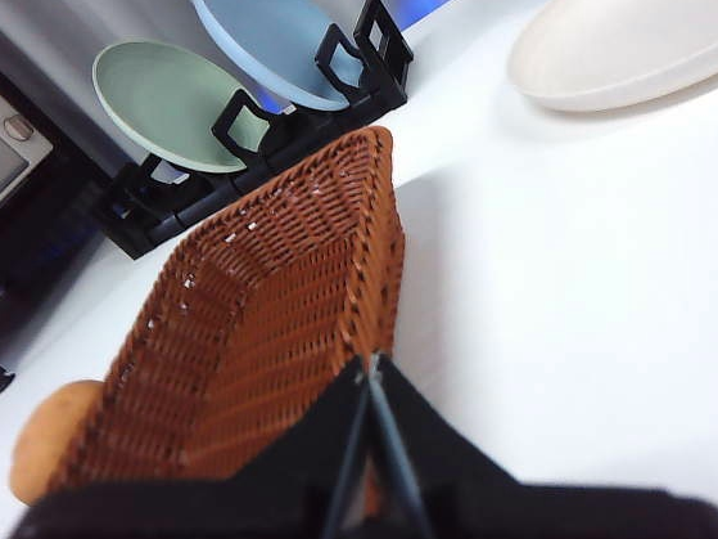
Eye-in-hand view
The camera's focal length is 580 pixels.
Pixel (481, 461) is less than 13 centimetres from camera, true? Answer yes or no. yes
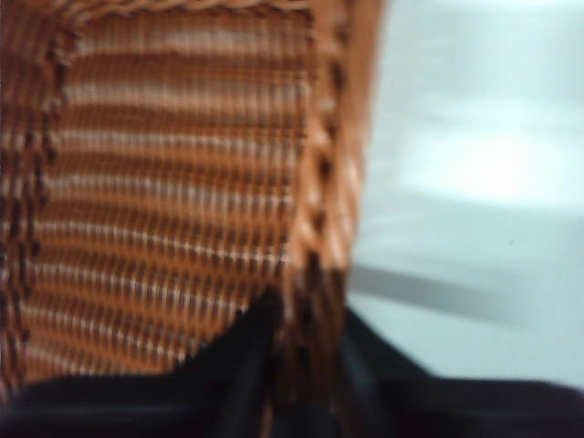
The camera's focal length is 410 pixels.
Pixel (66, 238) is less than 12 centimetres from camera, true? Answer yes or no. no
